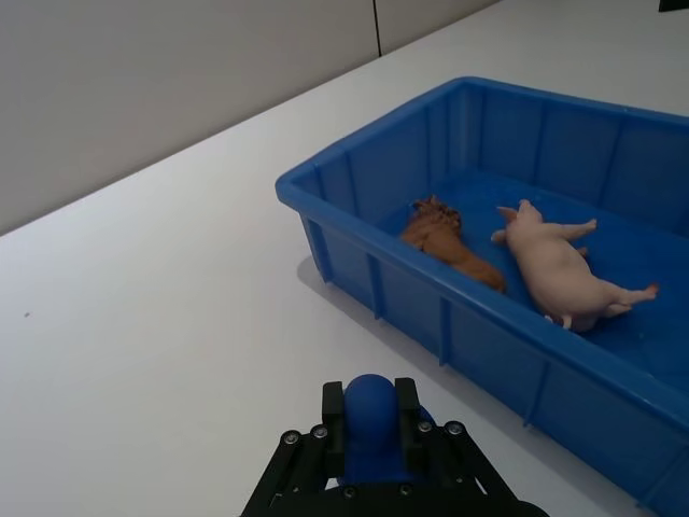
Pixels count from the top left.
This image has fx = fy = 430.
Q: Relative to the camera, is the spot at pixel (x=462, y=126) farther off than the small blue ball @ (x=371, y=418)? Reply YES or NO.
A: YES
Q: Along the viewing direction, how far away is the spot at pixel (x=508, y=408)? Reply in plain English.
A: The camera is separated from the spot at pixel (x=508, y=408) by 0.193m.
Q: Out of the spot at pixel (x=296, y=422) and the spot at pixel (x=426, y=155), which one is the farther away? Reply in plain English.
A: Looking at the spot at pixel (x=296, y=422) and the spot at pixel (x=426, y=155), the one further back is the spot at pixel (x=426, y=155).
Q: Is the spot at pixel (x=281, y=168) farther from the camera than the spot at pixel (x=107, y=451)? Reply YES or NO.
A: YES
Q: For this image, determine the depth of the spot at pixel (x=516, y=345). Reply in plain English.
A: The z-distance from the camera to the spot at pixel (x=516, y=345) is 0.156m.
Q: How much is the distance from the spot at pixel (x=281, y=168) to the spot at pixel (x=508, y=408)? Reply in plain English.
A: The straight-line distance between the spot at pixel (x=281, y=168) and the spot at pixel (x=508, y=408) is 0.281m.
